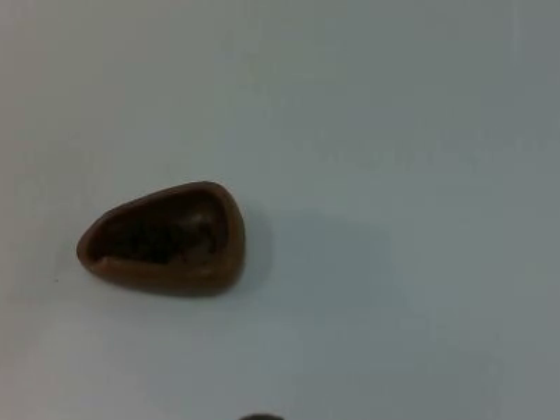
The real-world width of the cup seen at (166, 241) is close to 93 mm.
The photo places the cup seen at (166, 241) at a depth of 502 mm.
